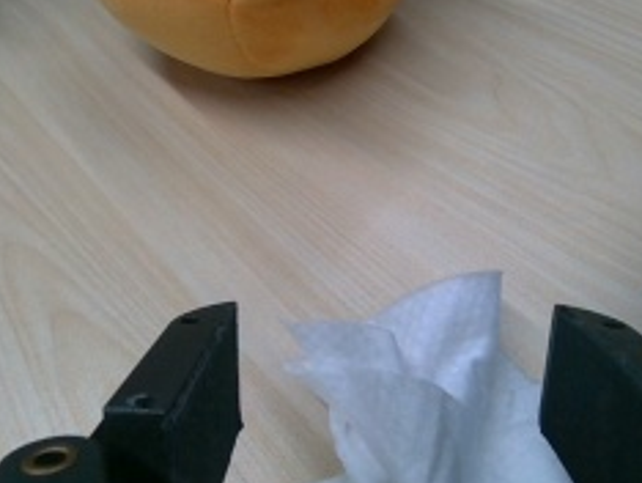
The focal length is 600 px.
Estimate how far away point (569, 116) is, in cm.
21.4
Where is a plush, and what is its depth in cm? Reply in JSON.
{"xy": [248, 23], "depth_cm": 19.6}
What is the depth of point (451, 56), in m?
0.243
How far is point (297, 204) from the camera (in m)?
0.206
